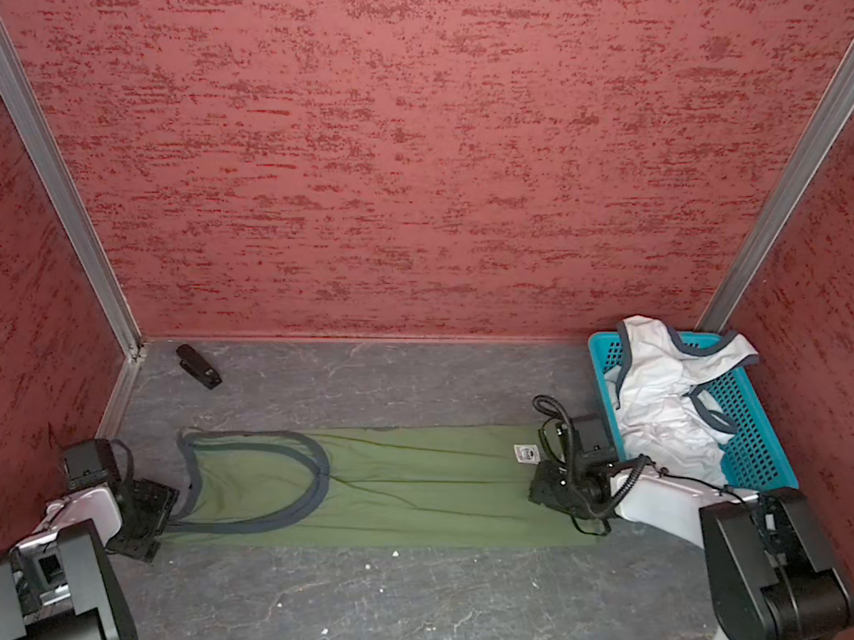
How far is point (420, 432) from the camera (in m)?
1.10
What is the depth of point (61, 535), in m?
0.51
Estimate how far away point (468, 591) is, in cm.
90.6
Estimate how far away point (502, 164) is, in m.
0.96
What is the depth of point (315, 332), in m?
1.27
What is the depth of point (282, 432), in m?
1.08
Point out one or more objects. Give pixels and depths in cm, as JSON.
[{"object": "small black stapler", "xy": [189, 358], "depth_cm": 117.1}]
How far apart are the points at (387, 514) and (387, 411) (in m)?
0.23
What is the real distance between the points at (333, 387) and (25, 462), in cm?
53.2
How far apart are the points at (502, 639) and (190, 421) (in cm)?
66.4
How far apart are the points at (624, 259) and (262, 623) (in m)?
0.90
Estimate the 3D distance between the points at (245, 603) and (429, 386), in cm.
52.5
